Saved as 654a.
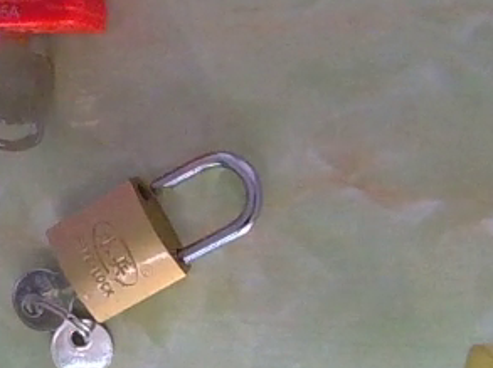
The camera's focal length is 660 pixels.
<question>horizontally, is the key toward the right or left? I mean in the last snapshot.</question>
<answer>left</answer>
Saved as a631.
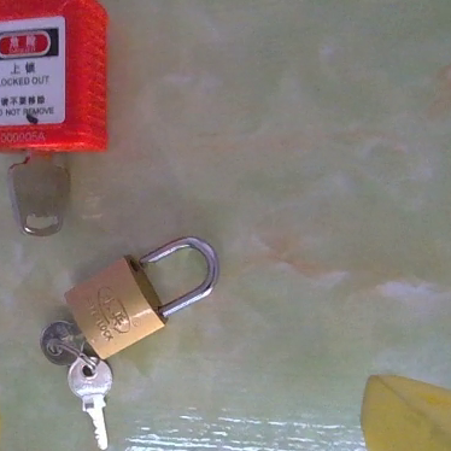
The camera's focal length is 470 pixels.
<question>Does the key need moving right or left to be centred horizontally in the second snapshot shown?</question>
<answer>right</answer>
